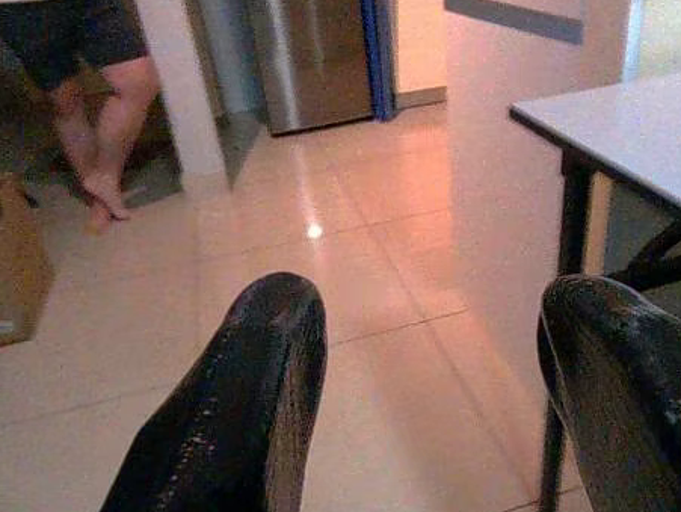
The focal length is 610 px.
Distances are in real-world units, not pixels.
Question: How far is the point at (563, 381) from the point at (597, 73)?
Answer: 73.6 cm

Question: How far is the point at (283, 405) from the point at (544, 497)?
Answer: 89.9 cm

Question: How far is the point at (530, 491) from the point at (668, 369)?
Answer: 102.1 cm

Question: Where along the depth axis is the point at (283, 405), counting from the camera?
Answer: 7.0 cm

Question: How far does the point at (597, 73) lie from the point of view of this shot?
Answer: 72.9 cm

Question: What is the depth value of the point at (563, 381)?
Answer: 9.3 cm

